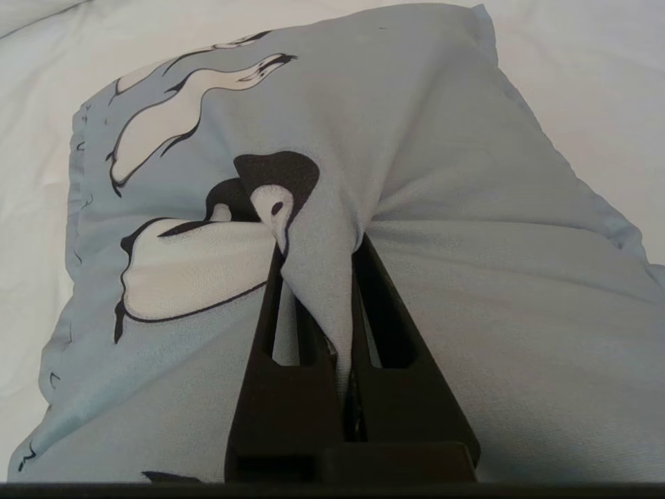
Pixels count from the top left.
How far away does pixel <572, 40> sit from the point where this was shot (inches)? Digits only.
21.4
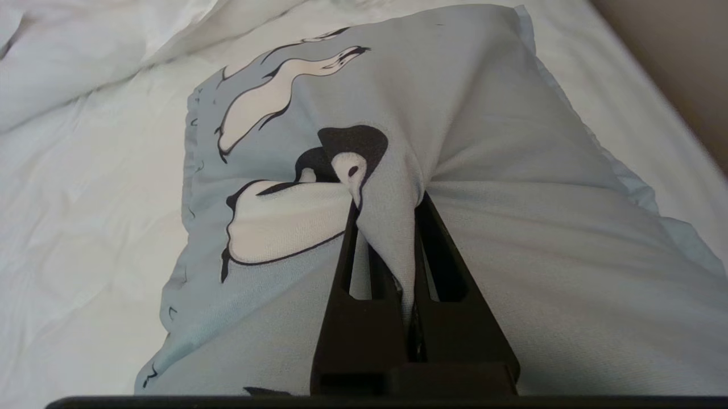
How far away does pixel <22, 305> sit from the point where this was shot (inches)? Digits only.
24.6
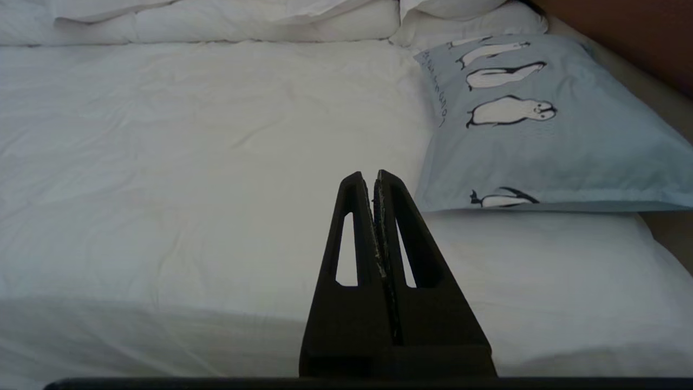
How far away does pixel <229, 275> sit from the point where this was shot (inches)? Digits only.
17.9
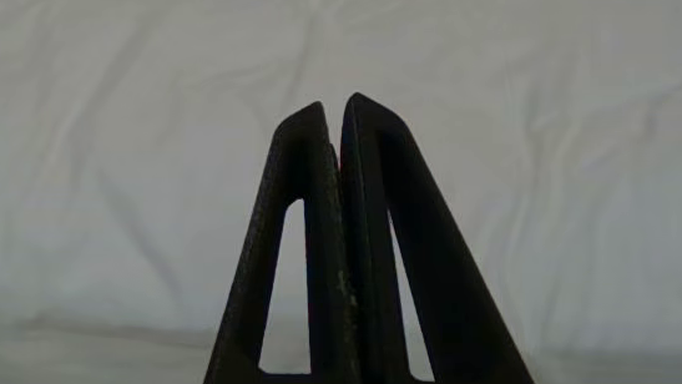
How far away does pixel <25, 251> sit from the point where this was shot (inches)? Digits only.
17.5
